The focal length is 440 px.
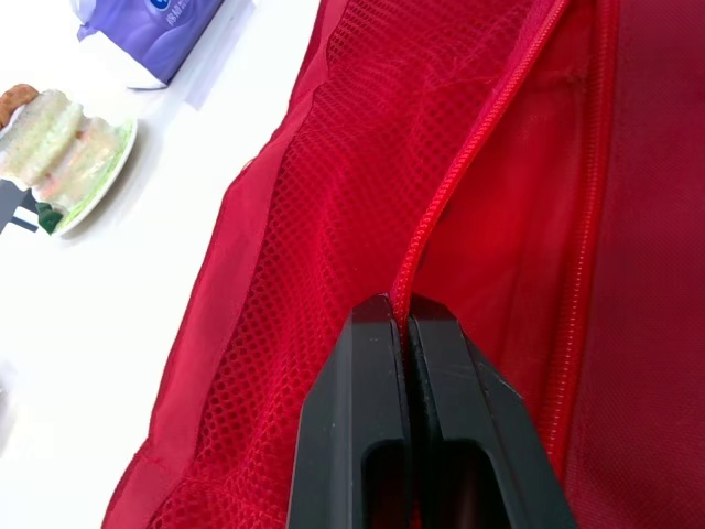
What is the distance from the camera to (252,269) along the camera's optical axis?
0.433ft

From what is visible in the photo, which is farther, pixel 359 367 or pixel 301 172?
pixel 301 172

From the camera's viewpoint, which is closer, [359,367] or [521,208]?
[359,367]

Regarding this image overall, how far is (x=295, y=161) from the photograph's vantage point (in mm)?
141

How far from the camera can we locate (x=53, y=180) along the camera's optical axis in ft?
1.043

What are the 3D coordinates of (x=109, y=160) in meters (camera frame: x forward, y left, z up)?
(0.326, 0.186, 0.079)

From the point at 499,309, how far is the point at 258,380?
0.065 meters

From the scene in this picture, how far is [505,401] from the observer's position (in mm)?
63

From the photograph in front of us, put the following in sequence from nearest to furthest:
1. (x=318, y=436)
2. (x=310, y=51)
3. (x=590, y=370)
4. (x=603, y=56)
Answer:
(x=318, y=436)
(x=590, y=370)
(x=603, y=56)
(x=310, y=51)

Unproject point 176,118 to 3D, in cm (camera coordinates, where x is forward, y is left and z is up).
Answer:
(32.3, 13.4, 10.9)

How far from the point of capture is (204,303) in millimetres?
143

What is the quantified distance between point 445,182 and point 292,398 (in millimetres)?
63

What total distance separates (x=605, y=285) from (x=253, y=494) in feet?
0.308

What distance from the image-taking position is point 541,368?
9.7 cm

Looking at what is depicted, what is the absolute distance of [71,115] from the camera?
31.5cm

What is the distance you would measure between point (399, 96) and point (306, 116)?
37mm

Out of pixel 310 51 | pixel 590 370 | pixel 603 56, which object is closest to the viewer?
pixel 590 370

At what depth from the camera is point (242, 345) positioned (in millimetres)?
121

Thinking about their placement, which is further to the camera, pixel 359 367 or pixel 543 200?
pixel 543 200

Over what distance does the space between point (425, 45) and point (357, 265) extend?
0.073m

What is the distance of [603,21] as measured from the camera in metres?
0.115

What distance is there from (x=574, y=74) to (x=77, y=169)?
0.334m

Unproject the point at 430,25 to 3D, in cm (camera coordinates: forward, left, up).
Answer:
(13.5, -2.4, 7.5)
